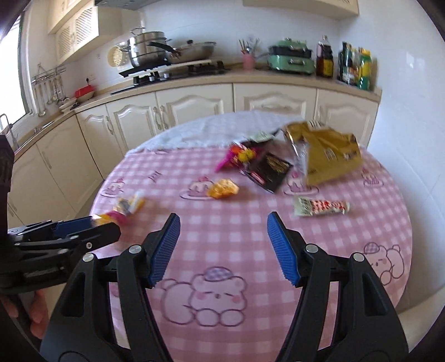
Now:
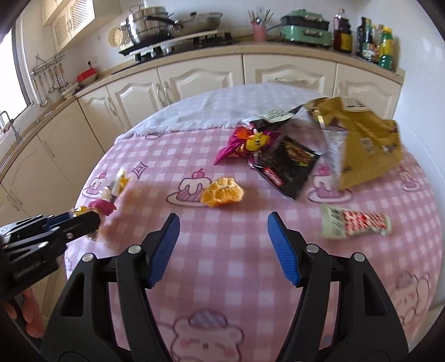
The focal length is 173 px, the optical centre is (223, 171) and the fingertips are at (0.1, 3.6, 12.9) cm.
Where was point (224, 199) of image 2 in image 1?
[224, 192]
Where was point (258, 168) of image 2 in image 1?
[247, 173]
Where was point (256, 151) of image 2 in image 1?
[246, 162]
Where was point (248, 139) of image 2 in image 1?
[239, 153]
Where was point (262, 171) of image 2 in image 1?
[250, 175]
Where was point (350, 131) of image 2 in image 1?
[312, 144]
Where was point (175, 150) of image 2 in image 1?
[182, 162]
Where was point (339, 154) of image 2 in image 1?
[305, 161]
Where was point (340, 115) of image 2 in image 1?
[306, 134]
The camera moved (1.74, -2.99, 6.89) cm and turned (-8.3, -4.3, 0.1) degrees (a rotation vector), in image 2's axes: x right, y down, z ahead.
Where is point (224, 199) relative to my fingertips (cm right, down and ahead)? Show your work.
Match in image 1: (224, 192)
Lens distortion: small
With the camera's turn undone = (224, 192) rotated by (8.3, 4.3, -0.1) degrees = (237, 167)
Shift in y = 167 − 199 = -32 px
Pixels from centre = 167 − 171 = -4 px
Depth = (focal length × move down − pixels from centre × move ahead) ÷ shift = (173 × (-2.99) − (-4) × 6.89) ÷ (-32) = (-517.27 − (-27.56)) ÷ (-32) = -489.71 ÷ (-32) = 15.3 cm
Right of the camera = (x − centre x) × depth ÷ focal length = (224 − 223) × 15.3 ÷ 173 = 0.1 cm
Down from the camera = (y − centre y) × depth ÷ focal length = (199 − 171) × 15.3 ÷ 173 = 2.5 cm
From the fingertips = (right, down, depth) − fingertips = (0.1, 2.5, 15.3) − (0.1, 3.6, 12.9) = (0.0, -1.1, 2.4) cm
Between the fingers? no
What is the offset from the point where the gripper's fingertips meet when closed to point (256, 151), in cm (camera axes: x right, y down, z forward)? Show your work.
Match in image 1: (246, 162)
Lens distortion: small
With the camera's turn undone = (246, 162) rotated by (8.3, 4.3, -0.1) degrees = (260, 136)
Shift in y = 136 − 151 = -15 px
Pixels from centre = 136 − 171 = -35 px
Depth = (focal length × move down − pixels from centre × move ahead) ÷ shift = (173 × (-2.99) − (-35) × 6.89) ÷ (-15) = (-517.27 − (-241.15)) ÷ (-15) = -276.12 ÷ (-15) = 18.4 cm
Right of the camera = (x − centre x) × depth ÷ focal length = (256 − 223) × 18.4 ÷ 173 = 3.5 cm
Down from the camera = (y − centre y) × depth ÷ focal length = (151 − 171) × 18.4 ÷ 173 = -2.1 cm
From the fingertips = (right, down, depth) − fingertips = (3.5, -2.1, 18.4) − (0.1, 3.6, 12.9) = (3.4, -5.7, 5.5) cm
Between the fingers? no
